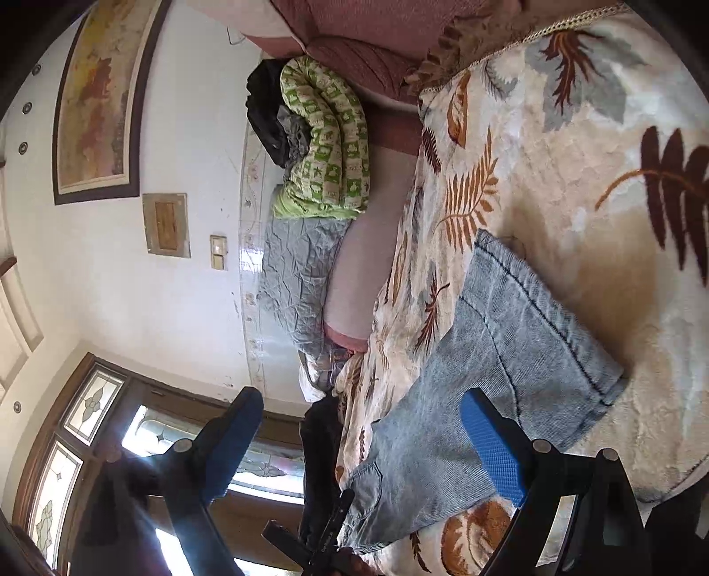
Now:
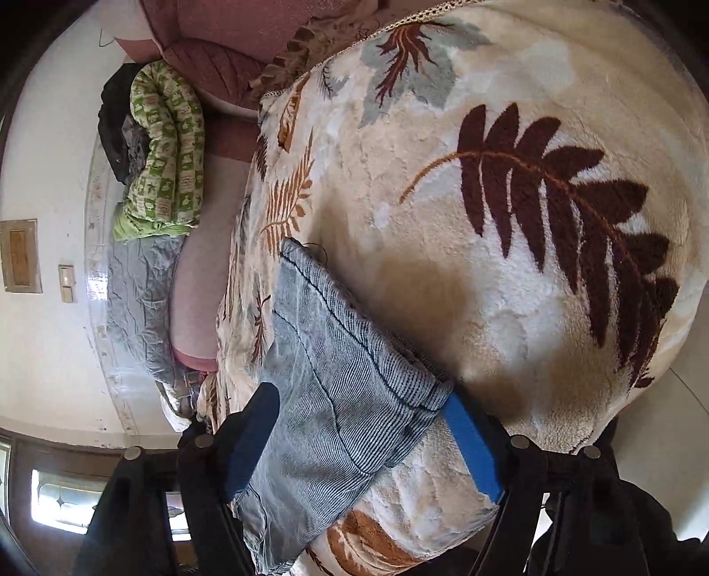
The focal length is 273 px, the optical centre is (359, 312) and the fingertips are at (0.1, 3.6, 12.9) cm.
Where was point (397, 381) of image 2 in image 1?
[594, 367]
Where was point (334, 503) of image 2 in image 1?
[484, 487]
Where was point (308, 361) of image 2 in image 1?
[493, 348]
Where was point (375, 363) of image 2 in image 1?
[572, 351]
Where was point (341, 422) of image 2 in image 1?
[524, 406]
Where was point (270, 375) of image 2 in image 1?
[443, 360]
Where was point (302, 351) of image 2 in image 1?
[487, 338]
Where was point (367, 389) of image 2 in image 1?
[555, 377]
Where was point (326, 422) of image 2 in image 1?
[504, 406]
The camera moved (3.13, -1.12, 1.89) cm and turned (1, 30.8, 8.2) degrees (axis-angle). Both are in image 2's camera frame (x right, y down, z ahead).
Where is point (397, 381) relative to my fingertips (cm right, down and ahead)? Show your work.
Match in image 1: (594, 367)
Lens distortion: large, but it mostly cancels out here
Corrected for the turn = (594, 367) rotated by (-1, -30.8, -8.2) degrees = (411, 341)
Shift in y = 341 - 381 = -40 px
Pixels from centre = 341 - 312 = 29 px
Depth = (focal length * move down - pixels from centre * move ahead) / shift = (273 * (-1.12) - 29 * 1.89) / (-40) = (-305.76 - 54.81) / (-40) = -360.57 / (-40) = 9.0 cm
Right of the camera = (x - centre x) * depth / focal length = (397 - 359) * 9.0 / 273 = 1.3 cm
Down from the camera = (y - centre y) * depth / focal length = (381 - 312) * 9.0 / 273 = 2.3 cm
Offset = (right, down, depth) - fingertips = (1.3, 2.3, 9.0) - (0.1, 3.6, 12.9) = (1.2, -1.3, -3.9) cm
Would closing now pinch that exact spot? no
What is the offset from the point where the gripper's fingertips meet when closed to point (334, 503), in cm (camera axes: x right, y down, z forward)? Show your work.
Match in image 1: (484, 487)
Lens distortion: too large to triangulate
Estimated depth ≈ 14.6 cm
Right of the camera ≈ -1.7 cm
Down from the camera ≈ 12.4 cm
Offset = (right, down, depth) - fingertips = (-1.7, 12.4, 14.6) - (0.1, 3.6, 12.9) = (-1.8, 8.8, 1.7) cm
Would closing now pinch that exact spot? no
